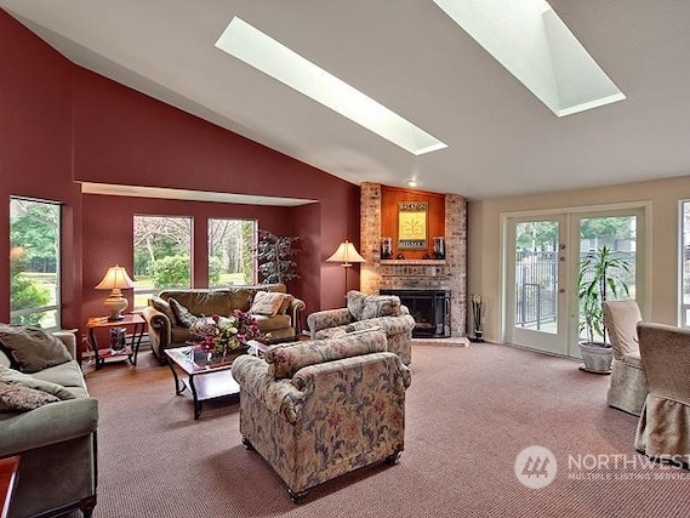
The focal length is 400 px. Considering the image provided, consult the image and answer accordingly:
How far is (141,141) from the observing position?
16.9 feet

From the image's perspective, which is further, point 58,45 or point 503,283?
point 503,283

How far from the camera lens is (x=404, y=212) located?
683 cm

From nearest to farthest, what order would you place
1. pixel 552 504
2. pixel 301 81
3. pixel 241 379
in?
1. pixel 552 504
2. pixel 241 379
3. pixel 301 81

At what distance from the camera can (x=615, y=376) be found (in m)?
3.76

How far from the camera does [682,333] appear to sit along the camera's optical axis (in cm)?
264

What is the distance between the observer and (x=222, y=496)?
2.38m

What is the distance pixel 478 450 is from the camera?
294 centimetres

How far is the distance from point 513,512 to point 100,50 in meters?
5.19

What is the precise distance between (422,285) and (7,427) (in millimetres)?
5593

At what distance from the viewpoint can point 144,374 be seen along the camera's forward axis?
473cm

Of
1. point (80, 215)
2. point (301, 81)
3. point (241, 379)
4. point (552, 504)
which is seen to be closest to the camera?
point (552, 504)

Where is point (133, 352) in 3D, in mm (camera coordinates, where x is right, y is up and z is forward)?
(-2765, -1222, 5176)

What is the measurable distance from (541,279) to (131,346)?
235 inches

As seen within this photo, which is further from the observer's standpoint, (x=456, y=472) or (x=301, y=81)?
(x=301, y=81)

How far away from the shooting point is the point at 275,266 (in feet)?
23.0

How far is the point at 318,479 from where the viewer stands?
239 centimetres

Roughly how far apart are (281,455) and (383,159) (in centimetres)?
409

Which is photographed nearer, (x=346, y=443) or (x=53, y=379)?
(x=346, y=443)

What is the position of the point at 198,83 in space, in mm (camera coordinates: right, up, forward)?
(-1568, 1877, 4231)

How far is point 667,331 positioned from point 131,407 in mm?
4399

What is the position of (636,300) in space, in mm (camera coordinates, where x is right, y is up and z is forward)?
(3491, -494, 4850)

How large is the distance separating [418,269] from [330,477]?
181 inches
